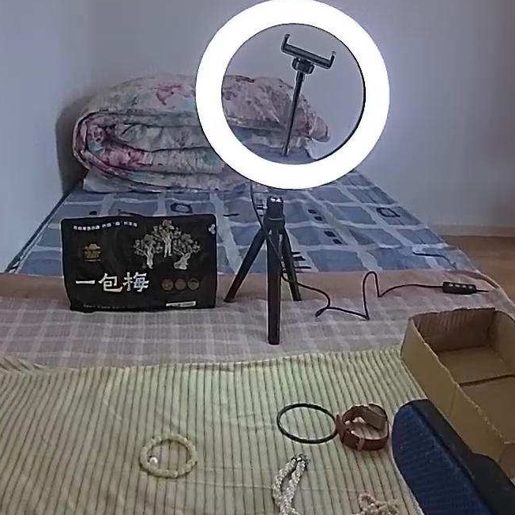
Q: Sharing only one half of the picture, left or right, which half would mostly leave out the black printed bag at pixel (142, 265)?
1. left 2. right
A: 2
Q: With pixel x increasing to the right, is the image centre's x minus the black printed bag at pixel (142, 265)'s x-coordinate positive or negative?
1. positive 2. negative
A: 1
